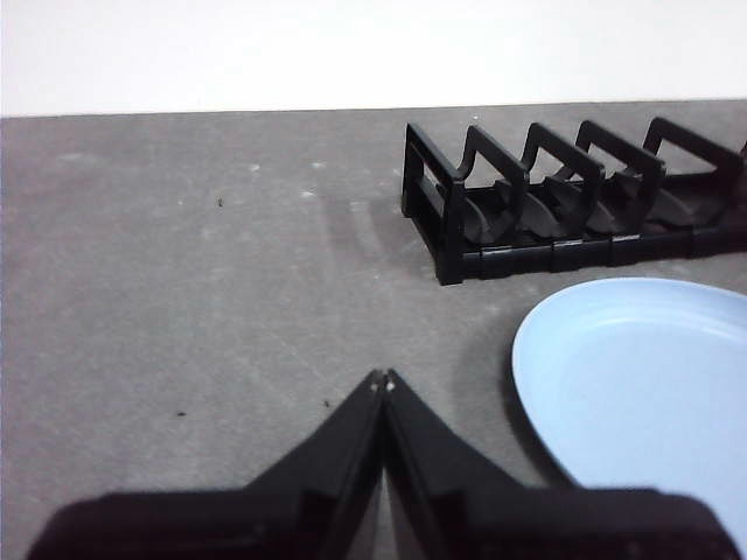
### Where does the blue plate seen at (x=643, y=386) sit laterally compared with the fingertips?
14.1 centimetres right

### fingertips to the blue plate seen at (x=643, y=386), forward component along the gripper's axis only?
~13.4 centimetres

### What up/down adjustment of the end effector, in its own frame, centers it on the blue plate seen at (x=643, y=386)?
8.3 centimetres down

